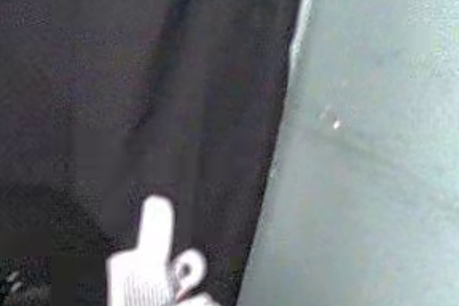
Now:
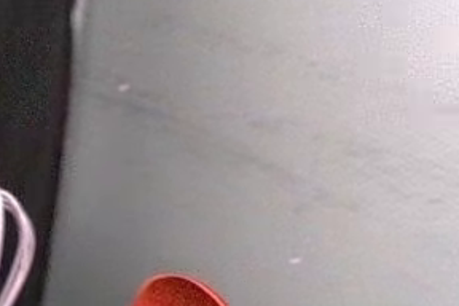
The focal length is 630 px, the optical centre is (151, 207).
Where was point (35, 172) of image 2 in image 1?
[237, 199]
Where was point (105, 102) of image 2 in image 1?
[315, 136]
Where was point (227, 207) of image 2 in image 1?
[437, 265]
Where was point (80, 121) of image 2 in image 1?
[287, 152]
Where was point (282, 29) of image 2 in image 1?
out of view
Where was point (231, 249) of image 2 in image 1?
out of view
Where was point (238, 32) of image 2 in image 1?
out of view
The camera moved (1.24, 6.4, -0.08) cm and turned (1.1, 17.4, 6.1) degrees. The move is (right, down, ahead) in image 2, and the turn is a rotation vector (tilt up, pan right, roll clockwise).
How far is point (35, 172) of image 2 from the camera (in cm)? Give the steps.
Match in image 1: (237, 199)
Lens distortion: small
Corrected for the turn = (237, 199) rotated by (-1.1, -17.4, -6.1) degrees = (44, 212)
Disparity in y = 212 - 172 = 40 px
Pixels from centre = 212 - 207 = 5 px
Depth = (focal length * move down - pixels from centre * move ahead) / disparity = (630 * 6.4 - 5 * (-0.08)) / 40 = (4032 - (-0.4)) / 40 = 4032.4 / 40 = 100.8 cm
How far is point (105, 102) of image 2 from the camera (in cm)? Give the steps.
Match in image 1: (315, 136)
Lens distortion: small
Corrected for the turn = (315, 136) rotated by (-1.1, -17.4, -6.1) degrees = (113, 144)
Disparity in y = 144 - 102 = 42 px
Pixels from centre = 144 - 207 = -63 px
Depth = (focal length * move down - pixels from centre * move ahead) / disparity = (630 * 6.4 - (-63) * (-0.08)) / 42 = (4032 - 5.04) / 42 = 4026.96 / 42 = 95.9 cm
